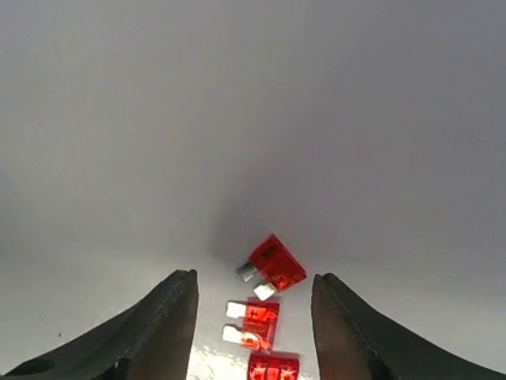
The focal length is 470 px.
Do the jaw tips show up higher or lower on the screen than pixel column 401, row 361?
higher
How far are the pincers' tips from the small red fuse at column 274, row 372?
4.5 cm
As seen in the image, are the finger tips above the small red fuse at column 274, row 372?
yes
